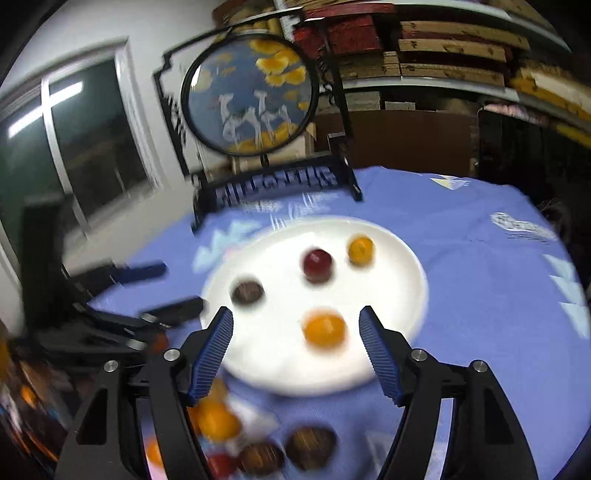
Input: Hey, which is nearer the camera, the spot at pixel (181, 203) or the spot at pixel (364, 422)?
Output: the spot at pixel (364, 422)
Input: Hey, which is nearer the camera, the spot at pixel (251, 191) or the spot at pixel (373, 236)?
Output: the spot at pixel (373, 236)
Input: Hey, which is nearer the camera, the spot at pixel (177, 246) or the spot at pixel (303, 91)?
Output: the spot at pixel (303, 91)
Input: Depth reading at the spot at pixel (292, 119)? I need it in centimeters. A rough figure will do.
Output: 42 centimeters
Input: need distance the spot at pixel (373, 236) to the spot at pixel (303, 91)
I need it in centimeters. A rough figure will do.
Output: 33 centimeters
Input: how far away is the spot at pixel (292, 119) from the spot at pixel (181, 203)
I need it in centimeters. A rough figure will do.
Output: 117 centimeters
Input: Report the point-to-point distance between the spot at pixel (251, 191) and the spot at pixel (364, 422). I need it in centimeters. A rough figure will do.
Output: 50 centimeters
